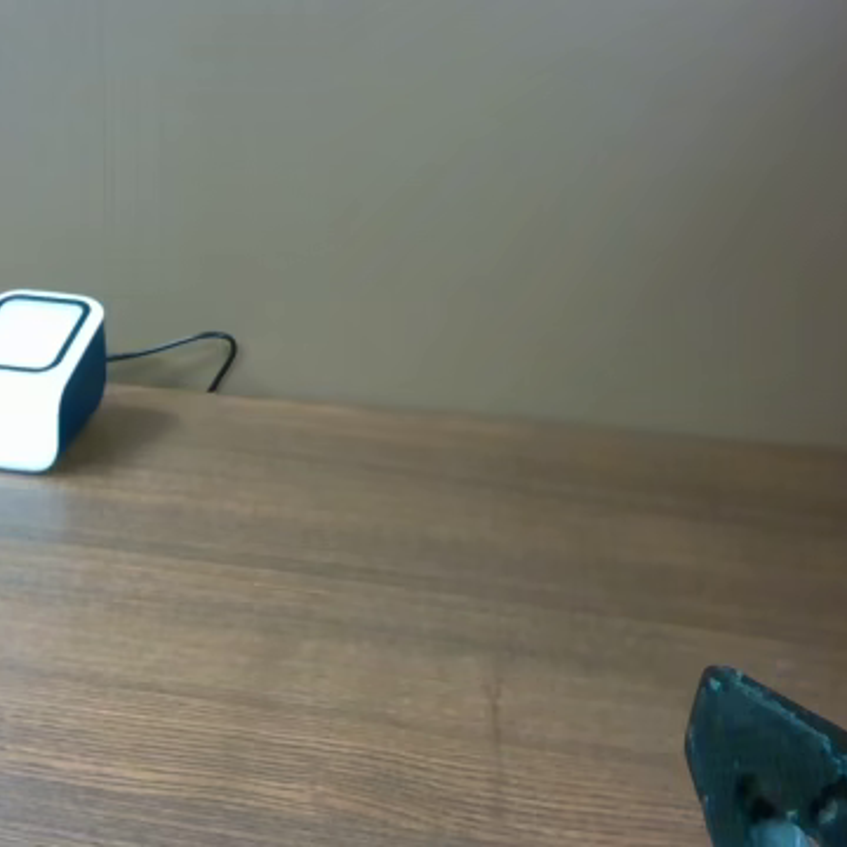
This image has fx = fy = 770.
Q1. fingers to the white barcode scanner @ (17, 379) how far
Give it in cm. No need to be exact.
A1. Roughly 45 centimetres.

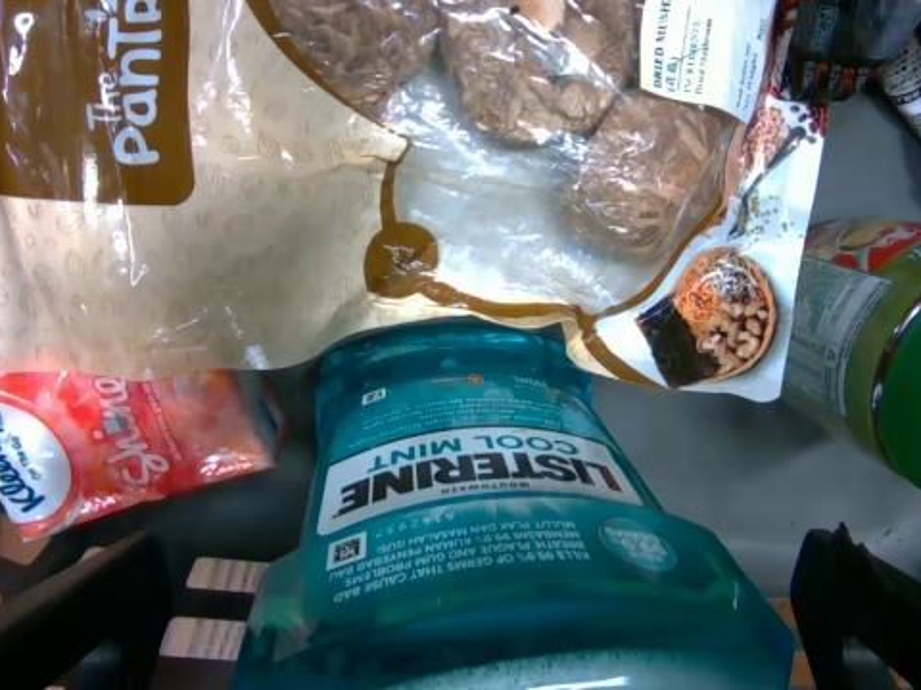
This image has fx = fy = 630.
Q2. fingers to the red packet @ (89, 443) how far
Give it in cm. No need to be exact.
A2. Roughly 12 centimetres.

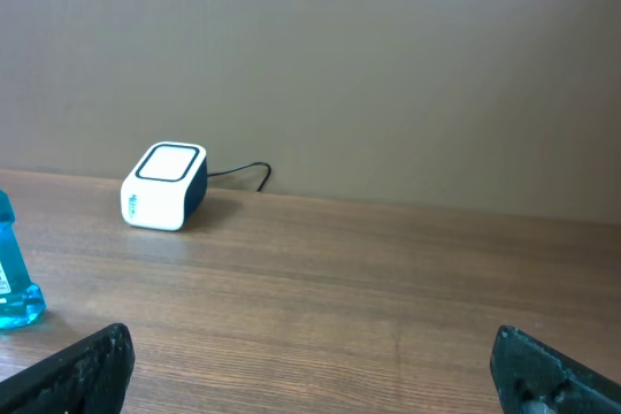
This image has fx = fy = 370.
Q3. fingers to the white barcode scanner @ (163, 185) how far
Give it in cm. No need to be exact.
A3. Roughly 45 centimetres.

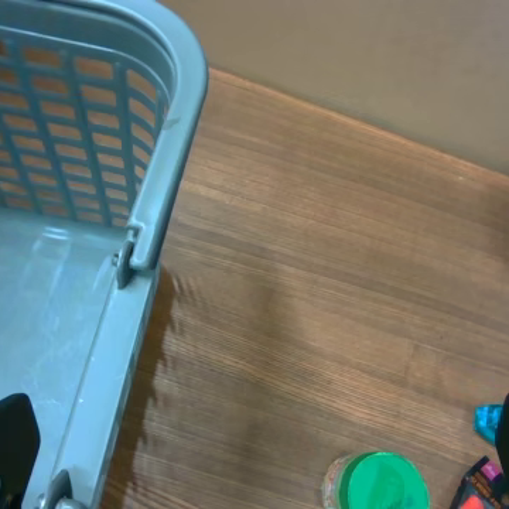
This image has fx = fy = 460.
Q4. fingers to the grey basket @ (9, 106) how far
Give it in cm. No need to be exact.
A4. Roughly 34 centimetres.

